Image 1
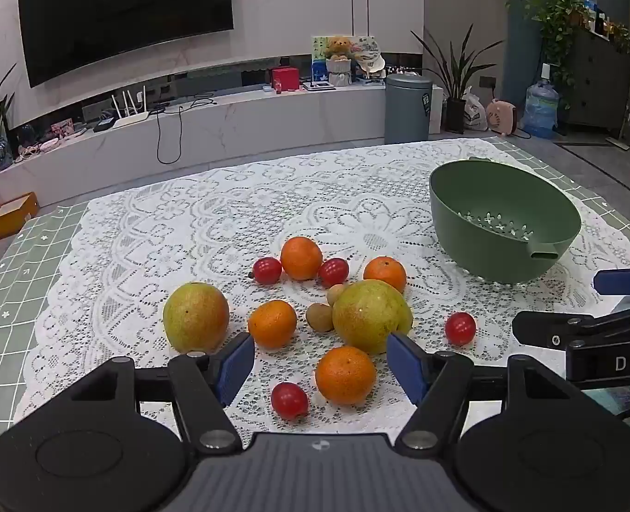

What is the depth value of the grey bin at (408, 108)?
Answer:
About 1.64 m.
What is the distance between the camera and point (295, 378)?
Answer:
About 0.29 m.
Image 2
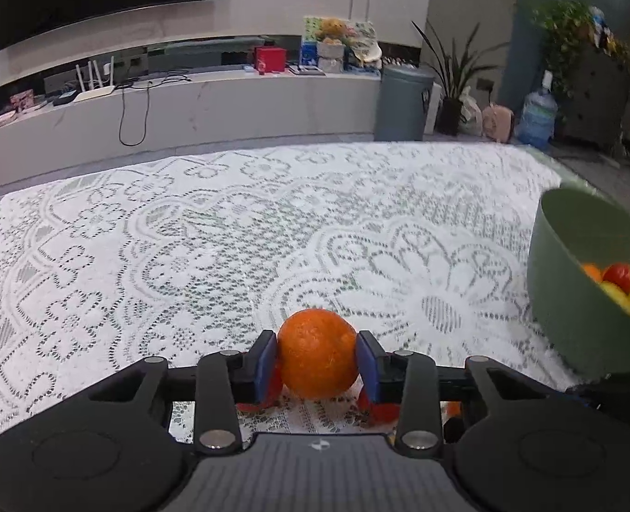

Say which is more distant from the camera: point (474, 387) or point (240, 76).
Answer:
Point (240, 76).
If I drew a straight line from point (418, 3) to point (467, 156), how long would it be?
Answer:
About 1.74 m.
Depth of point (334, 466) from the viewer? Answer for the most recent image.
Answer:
About 0.05 m.
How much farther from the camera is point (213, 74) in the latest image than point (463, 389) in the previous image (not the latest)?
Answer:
1.38 m.
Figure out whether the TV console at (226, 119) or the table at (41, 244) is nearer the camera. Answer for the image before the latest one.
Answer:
The table.
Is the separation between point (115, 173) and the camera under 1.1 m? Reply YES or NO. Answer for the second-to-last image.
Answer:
NO.
